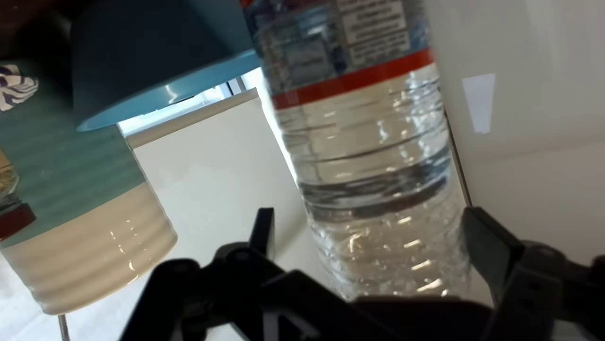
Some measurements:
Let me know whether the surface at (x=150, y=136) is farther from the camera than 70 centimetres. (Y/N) Y
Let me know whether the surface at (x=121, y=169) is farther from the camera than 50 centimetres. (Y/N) N
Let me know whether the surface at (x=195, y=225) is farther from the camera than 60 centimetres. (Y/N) Y
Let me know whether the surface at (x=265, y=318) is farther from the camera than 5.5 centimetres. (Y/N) Y
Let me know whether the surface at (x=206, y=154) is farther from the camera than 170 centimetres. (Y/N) N
